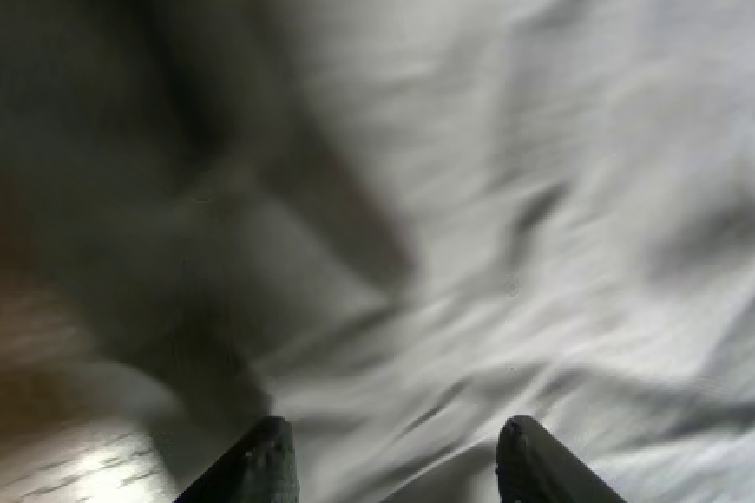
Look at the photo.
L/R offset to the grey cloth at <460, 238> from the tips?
Right 15 millimeters
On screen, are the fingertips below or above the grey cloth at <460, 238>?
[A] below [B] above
A
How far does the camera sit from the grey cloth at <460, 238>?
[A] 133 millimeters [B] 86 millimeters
A
